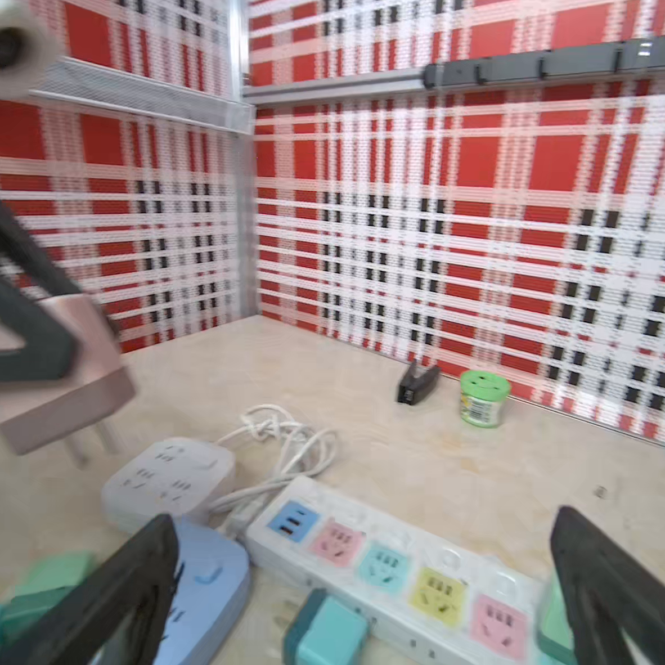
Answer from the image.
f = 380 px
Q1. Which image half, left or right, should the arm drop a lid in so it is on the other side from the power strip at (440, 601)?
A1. Left

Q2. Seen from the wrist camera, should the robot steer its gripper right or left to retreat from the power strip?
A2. Left

